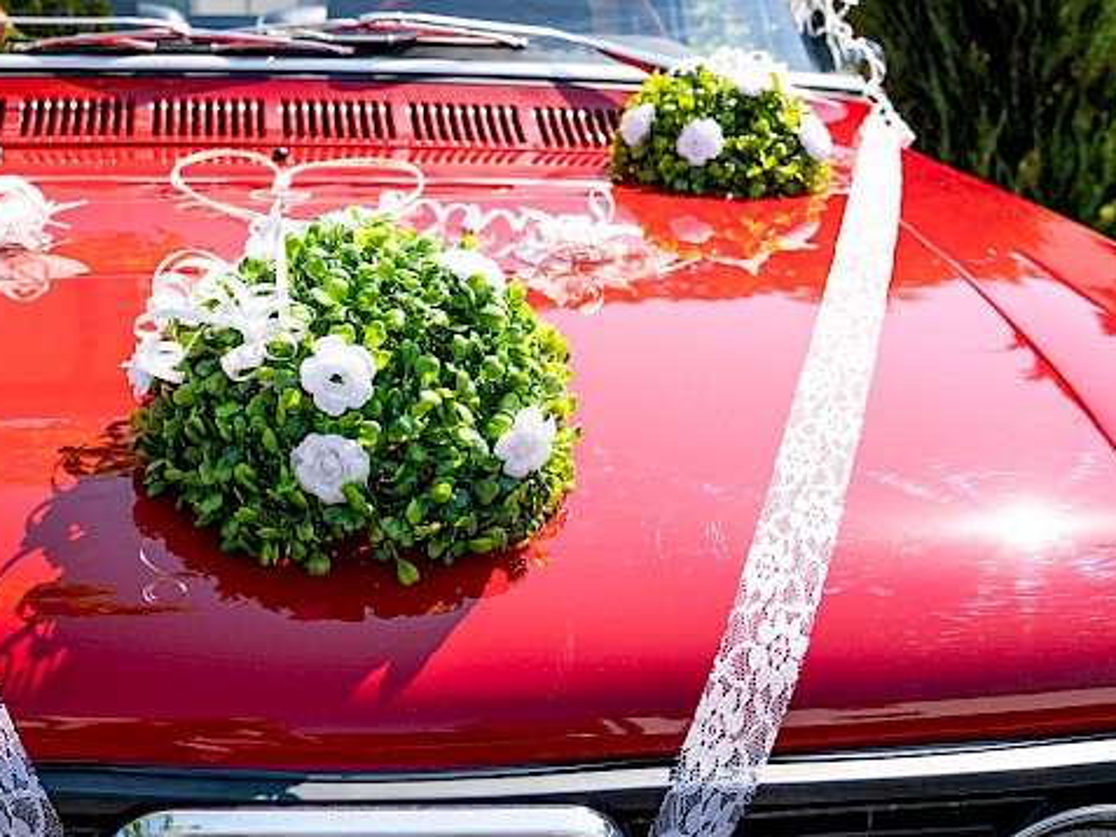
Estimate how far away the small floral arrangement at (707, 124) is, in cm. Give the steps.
Endpoints: (610, 141), (832, 141)
Actual size ≈ 28.6 cm
Size in the image = 832 - 610 = 222 px
Focal length ≈ 2070 px
Distance from the camera = focal length * actual size / size in the image = 2070 * 28.6 / 222 = 266.7 cm
